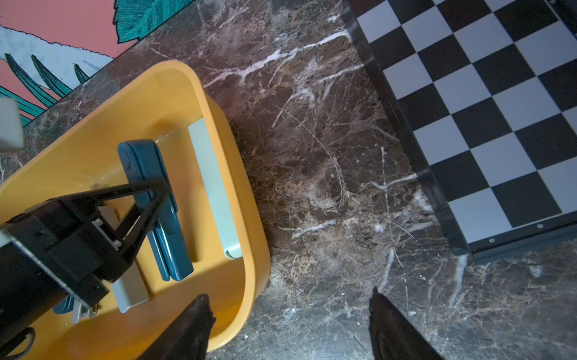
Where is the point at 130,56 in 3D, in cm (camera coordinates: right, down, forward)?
(-25.4, -18.5, 34.4)

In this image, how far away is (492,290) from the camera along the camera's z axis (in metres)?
0.168

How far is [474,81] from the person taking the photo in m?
0.159

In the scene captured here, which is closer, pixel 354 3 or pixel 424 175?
pixel 424 175

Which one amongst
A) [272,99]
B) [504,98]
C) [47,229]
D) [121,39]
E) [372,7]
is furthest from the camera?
[121,39]

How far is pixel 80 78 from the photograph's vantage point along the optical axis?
0.406 metres

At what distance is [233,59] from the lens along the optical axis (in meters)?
0.278

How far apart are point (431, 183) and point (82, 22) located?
516mm

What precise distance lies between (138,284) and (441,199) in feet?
1.078

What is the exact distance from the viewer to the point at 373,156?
21.0 cm

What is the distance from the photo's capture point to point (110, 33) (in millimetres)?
356

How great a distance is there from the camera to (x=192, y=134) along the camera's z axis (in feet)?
0.762

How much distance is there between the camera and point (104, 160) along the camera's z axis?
0.292 metres

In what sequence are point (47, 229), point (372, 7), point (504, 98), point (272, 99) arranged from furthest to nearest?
point (272, 99) > point (372, 7) > point (504, 98) > point (47, 229)

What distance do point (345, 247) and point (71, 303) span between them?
355 millimetres

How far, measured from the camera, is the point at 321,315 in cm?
20.5

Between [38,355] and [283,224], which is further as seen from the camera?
[38,355]

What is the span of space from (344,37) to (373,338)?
0.256 metres

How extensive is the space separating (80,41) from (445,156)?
1.759 ft

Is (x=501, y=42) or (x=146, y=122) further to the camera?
(x=146, y=122)

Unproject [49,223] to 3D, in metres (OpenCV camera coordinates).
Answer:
(-0.153, 0.026, 0.135)

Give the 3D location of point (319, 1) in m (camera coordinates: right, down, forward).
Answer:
(0.037, -0.194, 0.250)

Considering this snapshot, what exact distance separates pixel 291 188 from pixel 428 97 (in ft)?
0.464
